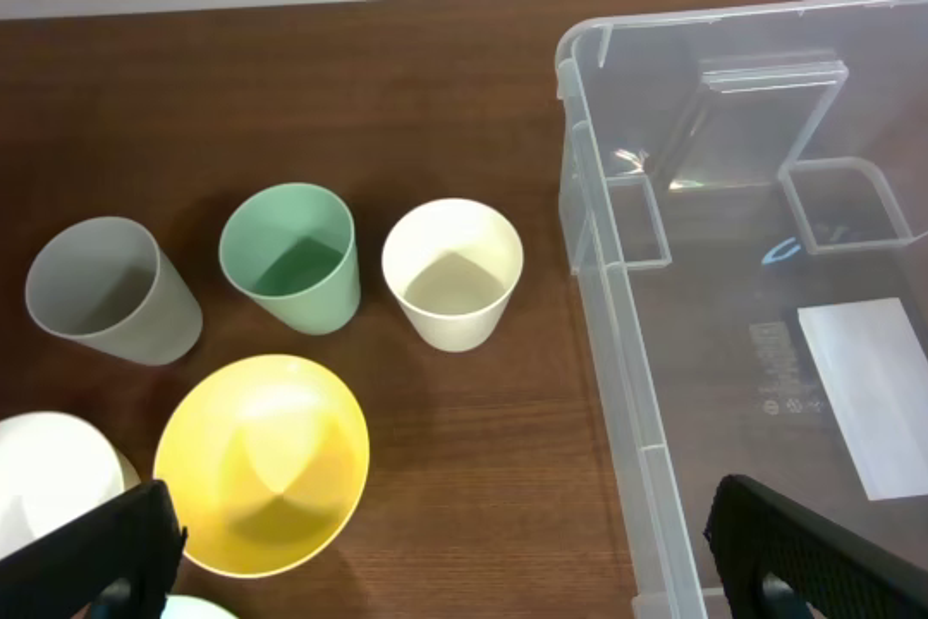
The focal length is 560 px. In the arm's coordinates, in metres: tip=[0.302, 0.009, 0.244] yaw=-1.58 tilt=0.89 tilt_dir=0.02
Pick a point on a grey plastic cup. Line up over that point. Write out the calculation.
Grey plastic cup: at (110, 301)
Where the gripper would land: (466, 552)
Gap right in the image ≈ -0.229 m
Gap up in the image ≈ 0.147 m
Image right, in the arm's axes = (cos(yaw), sin(yaw)) = (cos(-1.58), sin(-1.58)) = (-0.009, -1.000)
Image up, in the arm's axes = (-sin(yaw), cos(yaw)) = (1.000, -0.009)
Move = gap right · image right + gap up · image up = -0.229 · (-0.009, -1.000) + 0.147 · (1.000, -0.009) = (0.149, 0.228) m
Goal = tip + move = (0.302, 0.009) + (0.149, 0.228) = (0.451, 0.237) m
Length of the move = √(0.149² + 0.228²) = 0.272 m
Lined up before moving (within 0.02 m)? 0.272 ≥ 0.02, so no
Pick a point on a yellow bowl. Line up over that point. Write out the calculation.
Yellow bowl: at (263, 446)
Where the gripper would land: (466, 552)
Gap right in the image ≈ -0.127 m
Gap up in the image ≈ 0.061 m
Image right, in the arm's axes = (cos(yaw), sin(yaw)) = (cos(-1.58), sin(-1.58)) = (-0.009, -1.000)
Image up, in the arm's axes = (-sin(yaw), cos(yaw)) = (1.000, -0.009)
Move = gap right · image right + gap up · image up = -0.127 · (-0.009, -1.000) + 0.061 · (1.000, -0.009) = (0.062, 0.126) m
Goal = tip + move = (0.302, 0.009) + (0.062, 0.126) = (0.364, 0.135) m
Length of the move = √(0.062² + 0.126²) = 0.140 m
Lined up before moving (within 0.02 m)? 0.140 ≥ 0.02, so no
